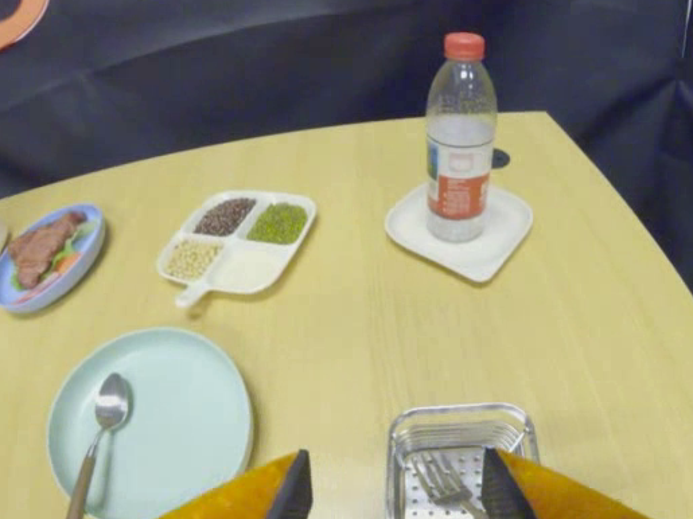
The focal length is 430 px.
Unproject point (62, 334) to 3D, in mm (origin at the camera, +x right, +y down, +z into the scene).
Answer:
(-337, 94, 419)

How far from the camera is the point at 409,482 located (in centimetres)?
24.7

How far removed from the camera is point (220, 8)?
628 millimetres

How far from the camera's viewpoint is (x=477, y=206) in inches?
15.89

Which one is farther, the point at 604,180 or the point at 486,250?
the point at 604,180

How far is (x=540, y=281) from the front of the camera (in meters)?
0.384

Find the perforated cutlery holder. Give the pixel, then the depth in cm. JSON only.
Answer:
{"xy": [463, 433], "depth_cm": 23.2}

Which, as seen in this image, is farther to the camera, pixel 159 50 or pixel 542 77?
pixel 542 77

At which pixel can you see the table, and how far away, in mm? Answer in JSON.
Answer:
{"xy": [342, 343], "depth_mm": 369}

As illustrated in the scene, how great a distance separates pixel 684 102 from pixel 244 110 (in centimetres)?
91.0

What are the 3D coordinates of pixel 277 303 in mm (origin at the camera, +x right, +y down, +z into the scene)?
(-67, 48, 414)

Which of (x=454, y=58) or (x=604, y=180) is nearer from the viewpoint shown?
(x=454, y=58)

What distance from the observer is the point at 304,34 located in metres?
0.684

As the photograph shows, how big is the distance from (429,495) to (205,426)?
185 mm

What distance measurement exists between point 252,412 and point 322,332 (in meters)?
0.102

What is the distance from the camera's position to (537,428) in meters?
0.275

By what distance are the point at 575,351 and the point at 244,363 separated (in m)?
0.285

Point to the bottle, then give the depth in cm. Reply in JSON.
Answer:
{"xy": [460, 139], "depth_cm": 34.8}

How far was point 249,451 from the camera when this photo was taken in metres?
0.289

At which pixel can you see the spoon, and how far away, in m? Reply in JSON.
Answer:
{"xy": [109, 417], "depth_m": 0.322}

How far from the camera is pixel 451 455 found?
257mm
